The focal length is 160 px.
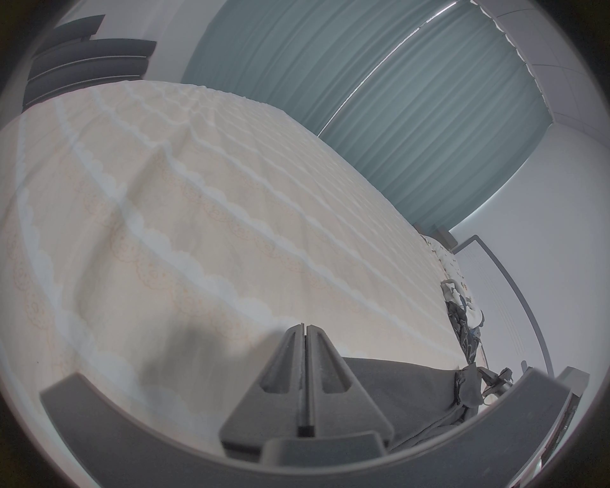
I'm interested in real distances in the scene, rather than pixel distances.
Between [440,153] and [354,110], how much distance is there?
2.855 feet

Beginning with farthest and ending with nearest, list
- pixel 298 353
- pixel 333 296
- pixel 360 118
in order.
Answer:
pixel 360 118
pixel 333 296
pixel 298 353

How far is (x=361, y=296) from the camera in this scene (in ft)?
0.65

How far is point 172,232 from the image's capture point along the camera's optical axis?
0.10m

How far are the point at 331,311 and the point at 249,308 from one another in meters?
0.08

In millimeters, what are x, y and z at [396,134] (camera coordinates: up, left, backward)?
(941, -784, -1137)

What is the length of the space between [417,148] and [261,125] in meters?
1.45

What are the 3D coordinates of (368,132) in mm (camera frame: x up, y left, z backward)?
(954, -547, -1186)

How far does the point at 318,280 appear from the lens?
0.17 m

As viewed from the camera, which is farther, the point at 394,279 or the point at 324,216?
the point at 394,279

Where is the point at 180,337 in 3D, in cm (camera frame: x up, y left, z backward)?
(-5.2, 7.0, -7.1)

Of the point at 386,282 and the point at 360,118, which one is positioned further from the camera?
the point at 360,118

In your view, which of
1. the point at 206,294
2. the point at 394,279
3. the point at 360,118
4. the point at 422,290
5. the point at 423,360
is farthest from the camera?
the point at 360,118

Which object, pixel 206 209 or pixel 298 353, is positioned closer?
pixel 298 353

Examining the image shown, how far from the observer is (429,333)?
26.9cm

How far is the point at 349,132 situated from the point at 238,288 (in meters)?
1.55

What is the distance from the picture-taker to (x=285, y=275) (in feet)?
0.48

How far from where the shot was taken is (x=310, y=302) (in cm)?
14.5

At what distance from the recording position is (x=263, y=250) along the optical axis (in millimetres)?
148

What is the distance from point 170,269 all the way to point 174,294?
0.02 m

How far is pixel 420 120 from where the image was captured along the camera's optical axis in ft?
3.30

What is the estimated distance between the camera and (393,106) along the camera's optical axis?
1007 mm

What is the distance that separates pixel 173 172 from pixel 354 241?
27.6cm
